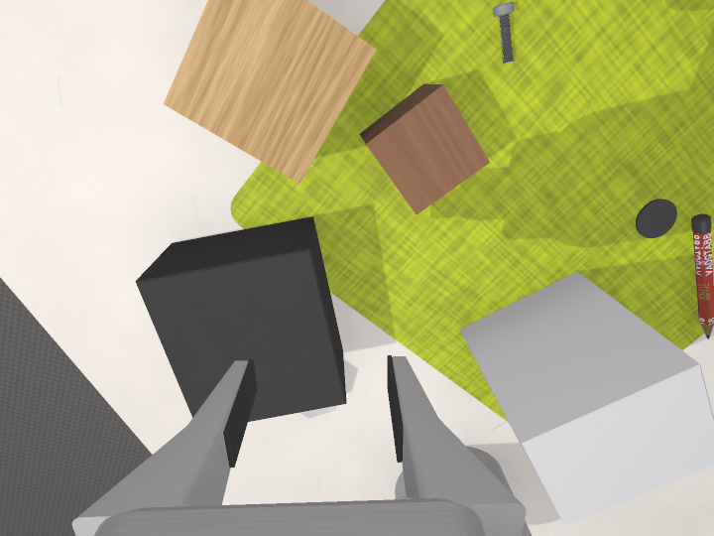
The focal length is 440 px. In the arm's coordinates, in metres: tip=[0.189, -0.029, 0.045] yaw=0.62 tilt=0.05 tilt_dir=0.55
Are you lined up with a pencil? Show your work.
Pencil: at (704, 270)
Where the gripper would land: (323, 235)
Gap right in the image ≈ 0.231 m
Gap up in the image ≈ -0.030 m
Image right, in the arm's axes = (cos(yaw), sin(yaw)) = (cos(0.62), sin(0.62)) = (0.814, 0.581)
Image up, in the arm's axes = (-sin(yaw), cos(yaw)) = (-0.581, 0.814)
Move = gap right * image right + gap up * image up = 0.231 * (0.814, 0.581) + (-0.030) * (-0.581, 0.814) = (0.205, 0.110) m
Target = tip + move = (0.189, -0.029) + (0.205, 0.110) = (0.394, 0.081) m
Length of the move = sqrt(0.205^2 + 0.110^2) = 0.233 m
Lined up (within 0.02 m)? 0.233 >= 0.02, so no
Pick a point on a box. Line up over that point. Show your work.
Box: at (249, 316)
Where the gripper would land: (323, 235)
Gap right in the image ≈ -0.036 m
Gap up in the image ≈ -0.021 m
Image right, in the arm's axes = (cos(yaw), sin(yaw)) = (cos(0.62), sin(0.62)) = (0.814, 0.581)
Image up, in the arm's axes = (-sin(yaw), cos(yaw)) = (-0.581, 0.814)
Move = gap right * image right + gap up * image up = -0.036 * (0.814, 0.581) + (-0.021) * (-0.581, 0.814) = (-0.017, -0.038) m
Target = tip + move = (0.189, -0.029) + (-0.017, -0.038) = (0.172, -0.067) m
Length of the move = sqrt((-0.017)^2 + (-0.038)^2) = 0.042 m
Already lined up (within 0.02 m)? 0.042 >= 0.02, so no
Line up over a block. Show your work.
Block: at (424, 146)
Where the gripper would land: (323, 235)
Gap right in the image ≈ 0.048 m
Gap up in the image ≈ 0.053 m
Image right, in the arm's axes = (cos(yaw), sin(yaw)) = (cos(0.62), sin(0.62)) = (0.814, 0.581)
Image up, in the arm's axes = (-sin(yaw), cos(yaw)) = (-0.581, 0.814)
Move = gap right * image right + gap up * image up = 0.048 * (0.814, 0.581) + 0.053 * (-0.581, 0.814) = (0.008, 0.071) m
Target = tip + move = (0.189, -0.029) + (0.008, 0.071) = (0.197, 0.042) m
Length of the move = sqrt(0.008^2 + 0.071^2) = 0.071 m
Already lined up (within 0.02 m)? 0.071 >= 0.02, so no
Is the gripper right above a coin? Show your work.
Coin: at (655, 218)
Where the gripper would land: (323, 235)
Gap right in the image ≈ 0.196 m
Gap up in the image ≈ 0.003 m
Image right, in the arm's axes = (cos(yaw), sin(yaw)) = (cos(0.62), sin(0.62)) = (0.814, 0.581)
Image up, in the arm's axes = (-sin(yaw), cos(yaw)) = (-0.581, 0.814)
Move = gap right * image right + gap up * image up = 0.196 * (0.814, 0.581) + 0.003 * (-0.581, 0.814) = (0.158, 0.116) m
Target = tip + move = (0.189, -0.029) + (0.158, 0.116) = (0.347, 0.087) m
Length of the move = sqrt(0.158^2 + 0.116^2) = 0.196 m
Lined up (within 0.02 m)? 0.196 >= 0.02, so no
